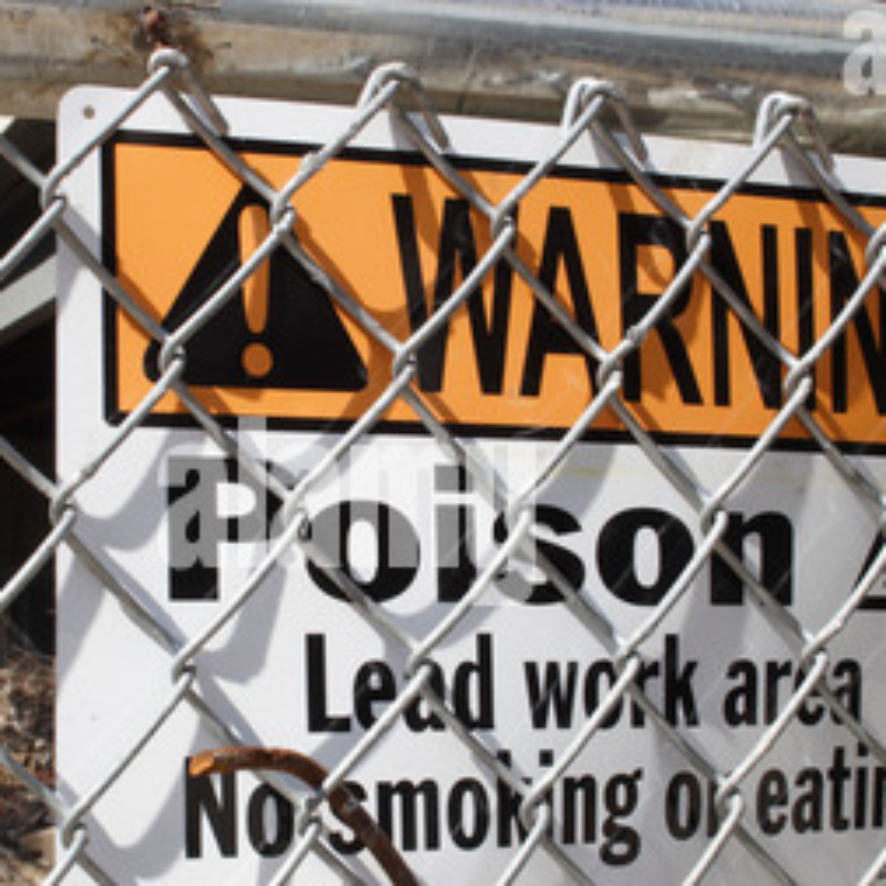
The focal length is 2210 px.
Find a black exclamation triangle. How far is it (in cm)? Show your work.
Location: (260, 316)
Opposite edges: (201, 257), (355, 390)
Size in pixels = sqrt((355 - 201)^2 + (390 - 257)^2) = 203 px
Physical size ≈ 7.2 cm
Depth = focal length * physical size / size in pixels = 2210 * 7.2 / 203 = 78.4 cm
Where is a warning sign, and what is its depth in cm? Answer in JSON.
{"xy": [478, 590], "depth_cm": 78.5}
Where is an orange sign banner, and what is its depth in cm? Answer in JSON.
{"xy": [506, 316], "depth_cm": 81.4}
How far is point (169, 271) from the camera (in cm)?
76.7
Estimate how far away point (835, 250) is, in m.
0.868
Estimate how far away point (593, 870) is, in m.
0.819
